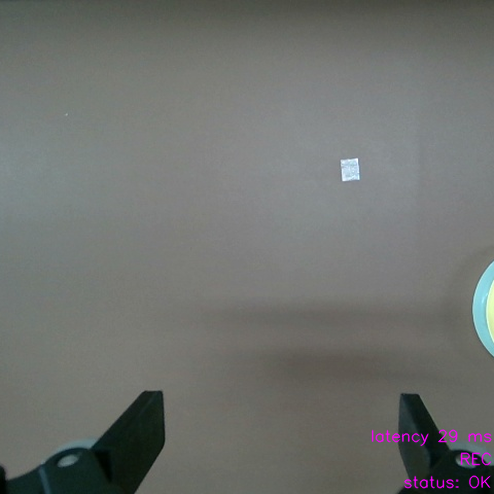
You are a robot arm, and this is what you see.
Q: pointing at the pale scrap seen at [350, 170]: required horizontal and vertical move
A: right 0.067 m and up 0.138 m
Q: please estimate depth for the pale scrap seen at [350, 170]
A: 0.539 m
